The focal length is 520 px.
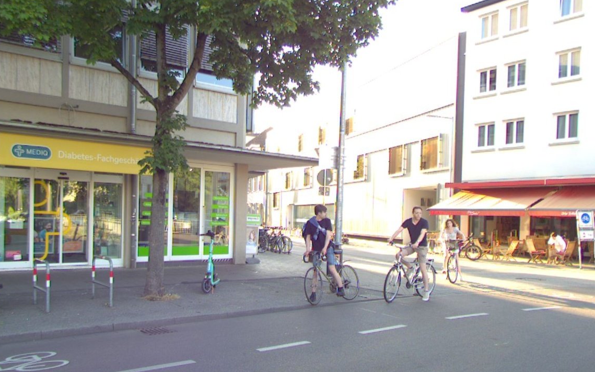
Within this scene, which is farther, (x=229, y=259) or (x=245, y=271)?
(x=229, y=259)

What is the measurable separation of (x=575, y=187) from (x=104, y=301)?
75.4 feet

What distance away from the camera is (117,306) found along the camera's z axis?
8.28m

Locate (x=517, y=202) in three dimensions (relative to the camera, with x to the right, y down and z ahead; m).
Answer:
(9.77, 0.80, 24.66)

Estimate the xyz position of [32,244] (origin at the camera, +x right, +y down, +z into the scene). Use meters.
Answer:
(-6.44, 1.35, 11.91)

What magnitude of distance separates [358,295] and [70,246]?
7.58 metres

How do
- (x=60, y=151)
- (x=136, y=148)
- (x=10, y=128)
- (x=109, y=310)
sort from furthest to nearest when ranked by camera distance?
1. (x=136, y=148)
2. (x=60, y=151)
3. (x=10, y=128)
4. (x=109, y=310)

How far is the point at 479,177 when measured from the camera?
29.3 meters

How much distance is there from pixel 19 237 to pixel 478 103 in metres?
24.1

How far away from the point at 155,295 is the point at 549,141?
76.1ft

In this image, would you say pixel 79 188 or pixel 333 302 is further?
pixel 79 188

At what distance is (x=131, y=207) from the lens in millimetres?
13474

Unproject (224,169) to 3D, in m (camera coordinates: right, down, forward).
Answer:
(-2.25, -0.47, 15.70)

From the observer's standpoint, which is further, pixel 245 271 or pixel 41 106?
pixel 245 271

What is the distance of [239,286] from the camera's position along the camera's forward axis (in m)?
11.2

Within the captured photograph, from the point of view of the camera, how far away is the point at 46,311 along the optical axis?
762 cm

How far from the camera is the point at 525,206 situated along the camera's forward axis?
2397 cm

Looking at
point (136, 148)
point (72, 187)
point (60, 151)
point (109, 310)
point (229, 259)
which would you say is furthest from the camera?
point (72, 187)

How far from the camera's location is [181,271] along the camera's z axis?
1289 cm

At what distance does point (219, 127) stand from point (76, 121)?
14.1ft

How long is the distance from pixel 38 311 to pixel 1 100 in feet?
20.5

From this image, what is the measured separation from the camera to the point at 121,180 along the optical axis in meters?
13.5

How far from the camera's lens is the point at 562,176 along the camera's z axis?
970 inches
